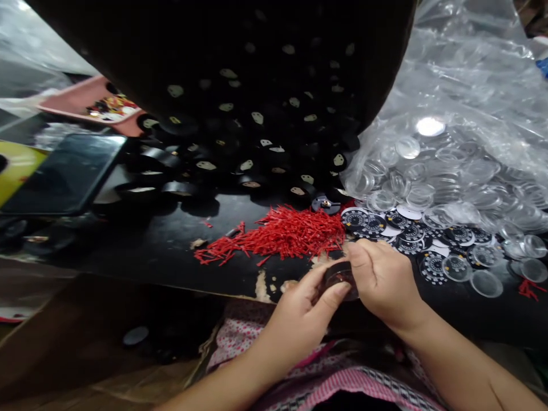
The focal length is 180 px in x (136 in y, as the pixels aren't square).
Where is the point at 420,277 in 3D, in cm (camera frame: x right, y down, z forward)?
(21.1, 14.7, 22.2)

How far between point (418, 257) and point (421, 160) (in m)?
0.218

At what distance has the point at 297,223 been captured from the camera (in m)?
0.275

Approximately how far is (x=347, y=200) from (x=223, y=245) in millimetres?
211

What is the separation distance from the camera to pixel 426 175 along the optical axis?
262 mm

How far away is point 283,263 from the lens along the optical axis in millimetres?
274

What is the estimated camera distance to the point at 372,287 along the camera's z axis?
151 millimetres

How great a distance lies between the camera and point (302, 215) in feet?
0.941

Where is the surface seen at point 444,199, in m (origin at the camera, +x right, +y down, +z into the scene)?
(0.293, -0.014, 0.251)

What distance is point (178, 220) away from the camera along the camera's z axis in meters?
0.346

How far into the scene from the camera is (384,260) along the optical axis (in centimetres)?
15.4

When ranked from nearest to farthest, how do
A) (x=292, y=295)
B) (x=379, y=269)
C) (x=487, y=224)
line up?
1. (x=379, y=269)
2. (x=292, y=295)
3. (x=487, y=224)

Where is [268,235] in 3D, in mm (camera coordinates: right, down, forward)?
(-5, 59, 281)

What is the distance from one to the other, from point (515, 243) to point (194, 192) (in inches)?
22.00

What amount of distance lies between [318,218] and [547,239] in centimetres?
43.7

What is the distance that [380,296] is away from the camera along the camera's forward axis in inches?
5.75

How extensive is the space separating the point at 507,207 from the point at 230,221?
0.477 meters

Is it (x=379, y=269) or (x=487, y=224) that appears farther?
(x=487, y=224)

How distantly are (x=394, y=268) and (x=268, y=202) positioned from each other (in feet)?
0.757

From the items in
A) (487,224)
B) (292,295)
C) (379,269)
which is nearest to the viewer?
(379,269)

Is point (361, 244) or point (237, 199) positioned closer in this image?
point (361, 244)

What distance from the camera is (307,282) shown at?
0.626 ft
